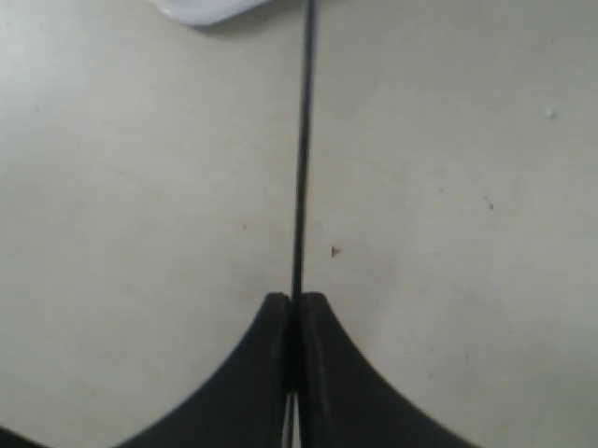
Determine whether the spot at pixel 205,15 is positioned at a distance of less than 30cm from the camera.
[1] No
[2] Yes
2

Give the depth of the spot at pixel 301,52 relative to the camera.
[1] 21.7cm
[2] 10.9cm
1

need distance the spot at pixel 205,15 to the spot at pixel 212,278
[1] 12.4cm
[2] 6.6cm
1

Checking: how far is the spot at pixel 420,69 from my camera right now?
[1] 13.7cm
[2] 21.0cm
2

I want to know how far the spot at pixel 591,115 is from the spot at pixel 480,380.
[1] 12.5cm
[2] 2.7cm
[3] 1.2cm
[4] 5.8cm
1

